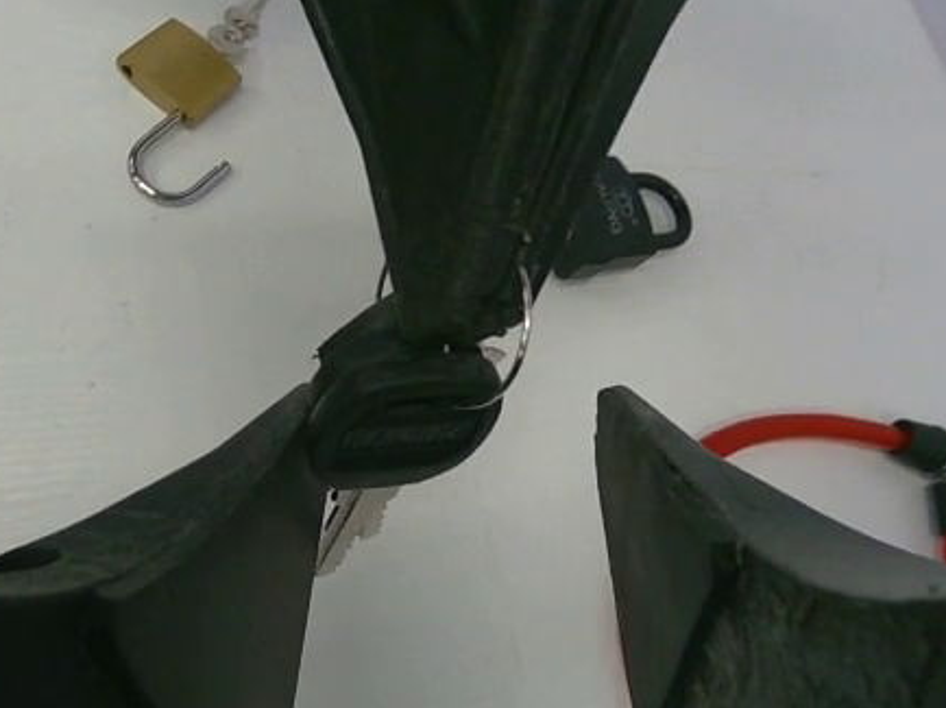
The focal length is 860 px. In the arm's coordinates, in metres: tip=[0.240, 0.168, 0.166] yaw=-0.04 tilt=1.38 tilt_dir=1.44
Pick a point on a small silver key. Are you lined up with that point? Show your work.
Small silver key: pixel (358, 510)
Going straight down, the gripper lands at: (258, 566)
Offset right in the picture ≈ -0.016 m, after correcting for the viewing angle (in raw pixels, the point is right of the landing spot)
Offset up in the picture ≈ -0.019 m, after correcting for the viewing angle (in raw pixels, the point is above the landing spot)
Picture right, in the arm's axes = (cos(yaw), sin(yaw)) = (cos(-0.04), sin(-0.04)) = (0.999, -0.040)
Picture up, in the arm's axes = (-sin(yaw), cos(yaw)) = (0.040, 0.999)
Move = offset right · picture right + offset up · picture up = -0.016 · (0.999, -0.040) + (-0.019) · (0.040, 0.999) = (-0.017, -0.018) m
New position = tip + move = (0.240, 0.168) + (-0.017, -0.018) = (0.223, 0.150) m
Length of the move = √((-0.017)² + (-0.018)²) = 0.025 m
Lined up (within 0.02 m)? 0.025 ≥ 0.02, so no
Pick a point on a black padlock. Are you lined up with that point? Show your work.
Black padlock: pixel (611, 236)
Going straight down, the gripper lands at: (258, 566)
Offset right in the picture ≈ 0.130 m
Offset up in the picture ≈ 0.146 m
Picture right, in the arm's axes = (cos(yaw), sin(yaw)) = (cos(-0.04), sin(-0.04)) = (0.999, -0.040)
Picture up, in the arm's axes = (-sin(yaw), cos(yaw)) = (0.040, 0.999)
Move = offset right · picture right + offset up · picture up = 0.130 · (0.999, -0.040) + 0.146 · (0.040, 0.999) = (0.136, 0.141) m
New position = tip + move = (0.240, 0.168) + (0.136, 0.141) = (0.376, 0.309) m
Length of the move = √(0.136² + 0.141²) = 0.196 m
Lined up (within 0.02 m)? 0.196 ≥ 0.02, so no
